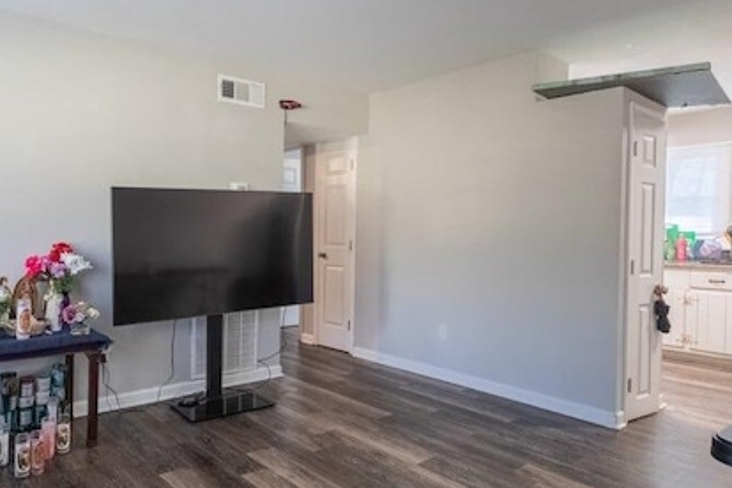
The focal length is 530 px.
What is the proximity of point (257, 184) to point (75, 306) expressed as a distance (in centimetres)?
177

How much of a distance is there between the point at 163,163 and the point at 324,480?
8.06 ft

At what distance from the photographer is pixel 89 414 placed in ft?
10.1

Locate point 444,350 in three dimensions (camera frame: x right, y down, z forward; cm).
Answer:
(66, 92, 472)

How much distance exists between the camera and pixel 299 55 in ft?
13.3

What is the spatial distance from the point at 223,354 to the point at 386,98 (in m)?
2.83

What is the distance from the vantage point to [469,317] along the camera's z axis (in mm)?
4535

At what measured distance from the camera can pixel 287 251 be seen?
396 cm

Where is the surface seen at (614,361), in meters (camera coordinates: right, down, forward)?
(1.64, 0.78, 3.76)

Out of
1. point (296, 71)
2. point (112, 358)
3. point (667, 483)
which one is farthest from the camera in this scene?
point (296, 71)

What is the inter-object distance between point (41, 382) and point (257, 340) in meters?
1.78

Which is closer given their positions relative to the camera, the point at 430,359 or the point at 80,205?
the point at 80,205

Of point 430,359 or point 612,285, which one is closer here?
point 612,285

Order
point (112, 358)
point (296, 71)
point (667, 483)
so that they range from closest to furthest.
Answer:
1. point (667, 483)
2. point (112, 358)
3. point (296, 71)

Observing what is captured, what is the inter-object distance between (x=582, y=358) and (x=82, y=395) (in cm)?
347

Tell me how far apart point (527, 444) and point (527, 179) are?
1889 mm

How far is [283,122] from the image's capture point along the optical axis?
4584 mm

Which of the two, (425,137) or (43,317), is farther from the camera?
(425,137)

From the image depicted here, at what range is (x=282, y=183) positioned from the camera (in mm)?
4553

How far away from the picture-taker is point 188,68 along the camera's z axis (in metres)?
3.92

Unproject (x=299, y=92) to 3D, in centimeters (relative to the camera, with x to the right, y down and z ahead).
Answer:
(-60, -134, 467)

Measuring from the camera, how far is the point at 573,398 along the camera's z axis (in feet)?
13.0

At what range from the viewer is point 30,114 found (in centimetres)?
319
